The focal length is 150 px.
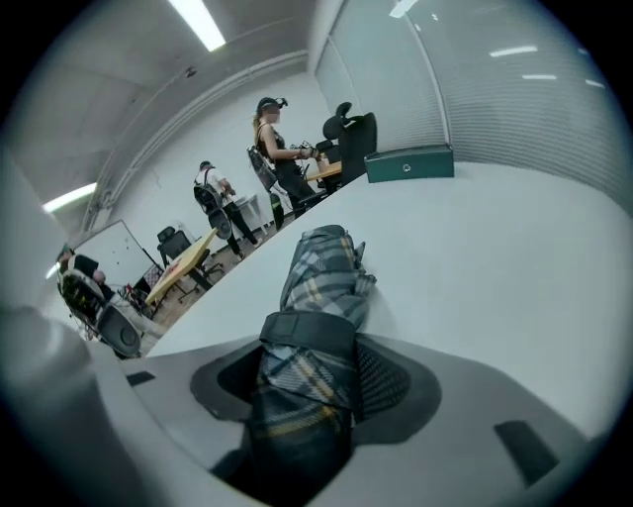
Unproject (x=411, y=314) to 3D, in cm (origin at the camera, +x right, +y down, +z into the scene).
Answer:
(7.7, 4.8, 10.4)

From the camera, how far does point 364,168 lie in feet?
2.297

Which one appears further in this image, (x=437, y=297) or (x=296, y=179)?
(x=296, y=179)

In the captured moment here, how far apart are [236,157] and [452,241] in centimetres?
308.7

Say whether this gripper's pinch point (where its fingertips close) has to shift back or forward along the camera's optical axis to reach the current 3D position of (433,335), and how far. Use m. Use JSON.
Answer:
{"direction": "back", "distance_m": 0.022}

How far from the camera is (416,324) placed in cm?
9.6

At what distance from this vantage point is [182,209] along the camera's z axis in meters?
2.338

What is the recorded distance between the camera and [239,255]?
219.8 centimetres

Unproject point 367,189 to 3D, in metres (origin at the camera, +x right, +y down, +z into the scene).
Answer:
(0.138, -0.178, 0.374)

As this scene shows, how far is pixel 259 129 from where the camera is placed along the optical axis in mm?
994

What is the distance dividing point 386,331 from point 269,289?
0.157m

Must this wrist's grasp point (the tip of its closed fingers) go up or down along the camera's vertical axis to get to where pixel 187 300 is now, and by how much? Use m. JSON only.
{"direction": "down", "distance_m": 0.673}

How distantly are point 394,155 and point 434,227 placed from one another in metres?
0.271

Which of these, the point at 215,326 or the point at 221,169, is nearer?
the point at 215,326

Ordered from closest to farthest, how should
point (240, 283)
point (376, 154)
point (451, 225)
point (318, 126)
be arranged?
point (451, 225), point (240, 283), point (376, 154), point (318, 126)

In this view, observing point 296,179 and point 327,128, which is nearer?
point 327,128

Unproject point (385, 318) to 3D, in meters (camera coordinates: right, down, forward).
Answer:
(0.057, 0.052, 0.112)

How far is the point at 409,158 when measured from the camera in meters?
0.299

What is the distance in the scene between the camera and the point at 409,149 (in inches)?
14.34

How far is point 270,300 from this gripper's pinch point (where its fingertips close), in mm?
96

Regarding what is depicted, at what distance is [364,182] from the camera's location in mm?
438

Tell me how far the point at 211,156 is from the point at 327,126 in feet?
8.411

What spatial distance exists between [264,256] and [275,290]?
0.111 m

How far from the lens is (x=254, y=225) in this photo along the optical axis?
2848 mm

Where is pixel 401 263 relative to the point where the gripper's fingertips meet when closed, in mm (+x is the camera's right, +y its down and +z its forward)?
(99, -44, 43)

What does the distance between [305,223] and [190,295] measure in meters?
2.720

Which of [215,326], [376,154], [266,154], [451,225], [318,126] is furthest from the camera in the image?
[318,126]
